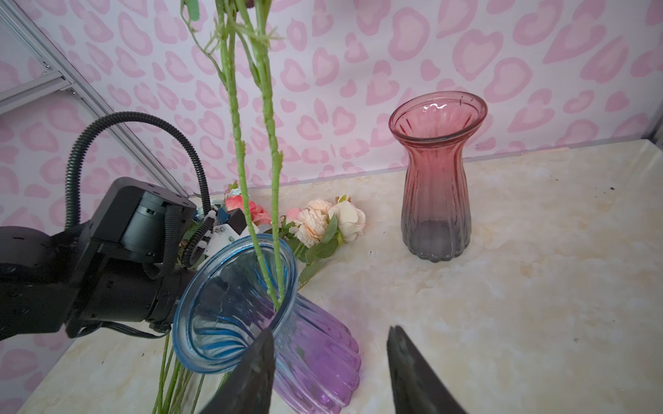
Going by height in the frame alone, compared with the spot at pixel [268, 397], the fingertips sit higher.
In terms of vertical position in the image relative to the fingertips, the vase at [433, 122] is further up.
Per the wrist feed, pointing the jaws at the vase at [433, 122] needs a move up.
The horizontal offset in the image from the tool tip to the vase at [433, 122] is 5.4 inches right.
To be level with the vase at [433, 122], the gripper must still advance 9.7 inches.
